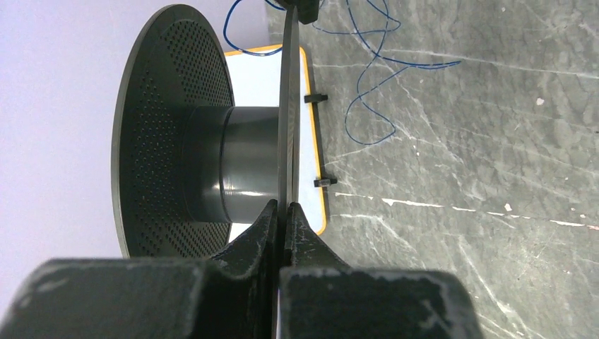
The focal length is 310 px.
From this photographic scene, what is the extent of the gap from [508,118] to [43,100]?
0.64 meters

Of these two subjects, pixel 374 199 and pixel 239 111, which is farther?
pixel 374 199

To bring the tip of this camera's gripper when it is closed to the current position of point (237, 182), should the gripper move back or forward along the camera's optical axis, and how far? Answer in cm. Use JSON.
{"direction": "forward", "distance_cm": 1.9}

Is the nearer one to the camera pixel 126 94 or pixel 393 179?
pixel 126 94

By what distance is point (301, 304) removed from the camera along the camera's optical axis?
3.2 centimetres

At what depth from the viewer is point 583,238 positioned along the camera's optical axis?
279 mm

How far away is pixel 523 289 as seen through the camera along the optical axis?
32.7 cm

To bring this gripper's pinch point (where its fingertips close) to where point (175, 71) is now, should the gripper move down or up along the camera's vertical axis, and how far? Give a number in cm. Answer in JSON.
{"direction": "up", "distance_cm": 7.0}

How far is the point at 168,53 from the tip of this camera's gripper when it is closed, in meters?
0.10

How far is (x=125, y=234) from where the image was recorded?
12.5 cm

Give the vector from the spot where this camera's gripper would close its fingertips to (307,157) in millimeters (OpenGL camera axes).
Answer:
(22, 43, -408)

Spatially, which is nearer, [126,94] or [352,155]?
[126,94]

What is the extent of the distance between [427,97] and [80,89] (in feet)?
1.76

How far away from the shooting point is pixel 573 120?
27.0cm

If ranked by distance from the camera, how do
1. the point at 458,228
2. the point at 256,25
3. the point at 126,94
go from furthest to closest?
the point at 256,25 → the point at 458,228 → the point at 126,94

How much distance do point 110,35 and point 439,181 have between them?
0.57m

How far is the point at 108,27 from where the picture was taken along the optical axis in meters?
0.51

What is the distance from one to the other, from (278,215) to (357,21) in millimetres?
422

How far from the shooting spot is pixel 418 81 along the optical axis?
38.8 cm

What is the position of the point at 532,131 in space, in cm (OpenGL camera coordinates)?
(23.0, 3.9, -29.6)

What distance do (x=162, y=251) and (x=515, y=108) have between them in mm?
341

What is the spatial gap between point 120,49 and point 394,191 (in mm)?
517

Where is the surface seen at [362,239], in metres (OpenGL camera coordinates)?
(0.110, -0.119, -0.530)

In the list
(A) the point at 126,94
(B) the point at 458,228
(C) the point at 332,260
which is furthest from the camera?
(B) the point at 458,228

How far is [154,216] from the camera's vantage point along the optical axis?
5.67 inches

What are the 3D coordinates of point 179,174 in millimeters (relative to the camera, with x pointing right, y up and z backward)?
(-64, -1, -164)

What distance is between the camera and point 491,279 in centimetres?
35.4
